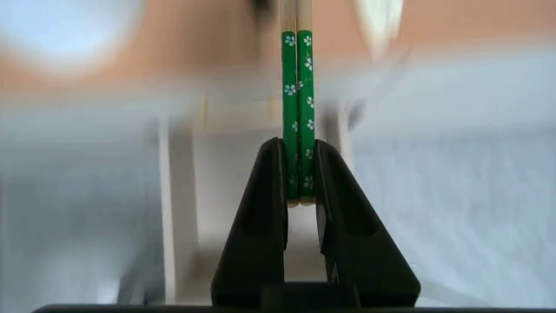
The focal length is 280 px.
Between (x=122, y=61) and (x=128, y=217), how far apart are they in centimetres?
93.3

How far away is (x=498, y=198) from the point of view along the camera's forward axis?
957 mm

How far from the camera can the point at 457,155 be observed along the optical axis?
3.166ft

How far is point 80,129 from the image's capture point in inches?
17.83

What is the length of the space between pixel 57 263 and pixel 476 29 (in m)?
1.380

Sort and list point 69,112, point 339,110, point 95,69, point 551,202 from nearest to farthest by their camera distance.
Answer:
point 95,69 < point 69,112 < point 339,110 < point 551,202

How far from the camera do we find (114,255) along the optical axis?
1040 millimetres

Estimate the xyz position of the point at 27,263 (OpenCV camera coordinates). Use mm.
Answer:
(-936, 410, 1052)

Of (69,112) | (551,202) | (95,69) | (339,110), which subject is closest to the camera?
(95,69)

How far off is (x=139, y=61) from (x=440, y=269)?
1091 millimetres

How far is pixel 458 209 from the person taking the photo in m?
0.964

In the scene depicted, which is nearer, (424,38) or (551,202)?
(424,38)

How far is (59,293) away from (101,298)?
0.163 m

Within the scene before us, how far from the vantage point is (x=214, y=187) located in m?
0.638

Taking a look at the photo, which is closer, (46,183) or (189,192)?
(189,192)

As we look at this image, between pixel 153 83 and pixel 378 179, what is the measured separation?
2.872ft

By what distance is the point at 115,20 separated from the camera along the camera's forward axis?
0.234 metres

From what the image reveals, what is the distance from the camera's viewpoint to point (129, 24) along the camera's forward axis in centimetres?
25.1

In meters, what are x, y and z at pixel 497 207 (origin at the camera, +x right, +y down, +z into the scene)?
(0.751, 0.180, 0.957)

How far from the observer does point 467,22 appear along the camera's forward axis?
10.33 inches

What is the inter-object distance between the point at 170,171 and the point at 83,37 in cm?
29.6

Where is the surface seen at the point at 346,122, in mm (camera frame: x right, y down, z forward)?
(127, -60, 523)

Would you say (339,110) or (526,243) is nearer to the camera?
(339,110)
